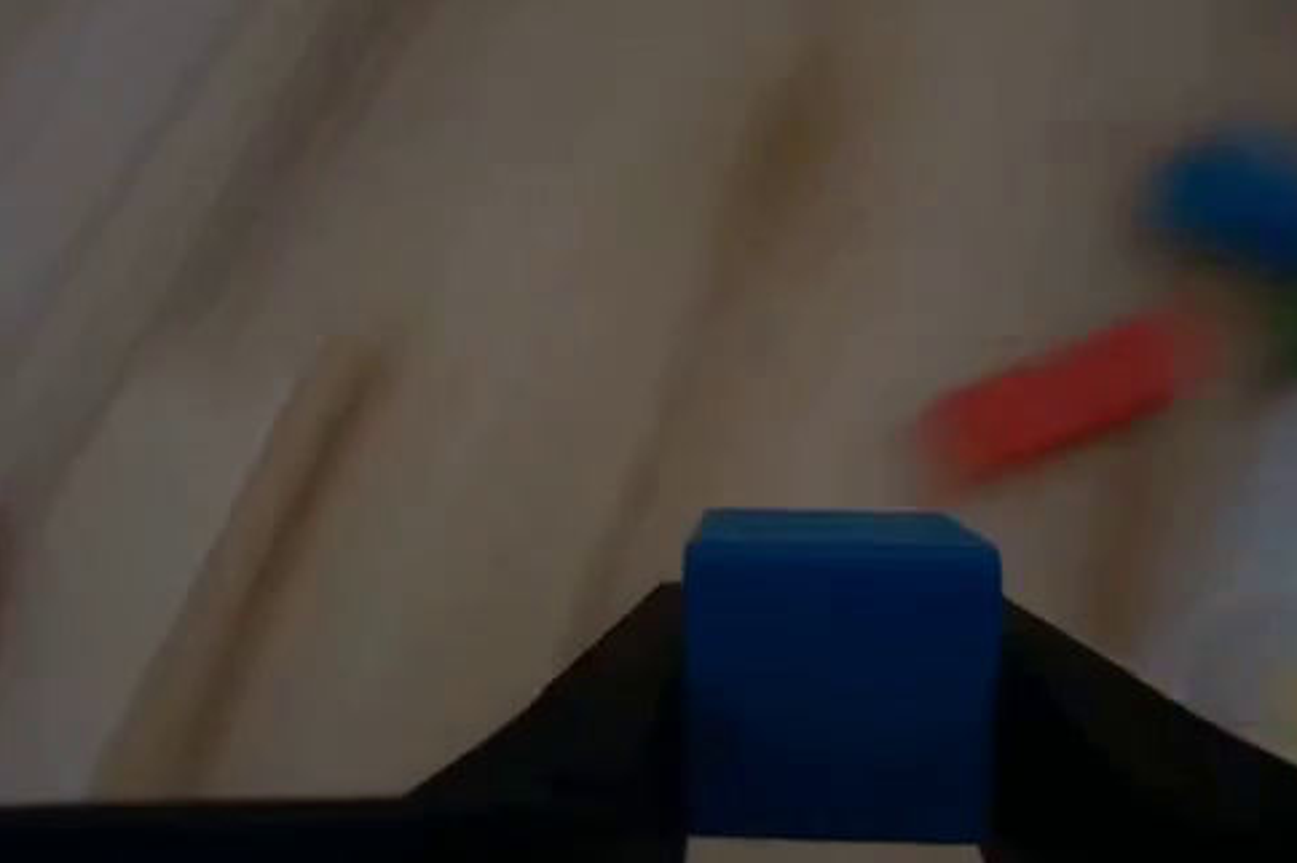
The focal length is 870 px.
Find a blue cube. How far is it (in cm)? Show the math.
Location: (840, 671)
Endpoints: (687, 673), (995, 679)
Size in the image = sqrt((995 - 687)**2 + (679 - 673)**2) = 308 px
Actual size ~ 3.0 cm
Depth = focal length * actual size / size in the image = 870 * 3.0 / 308 = 8.5 cm
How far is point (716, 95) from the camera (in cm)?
27.1
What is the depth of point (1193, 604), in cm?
23.6
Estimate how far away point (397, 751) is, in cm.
21.3
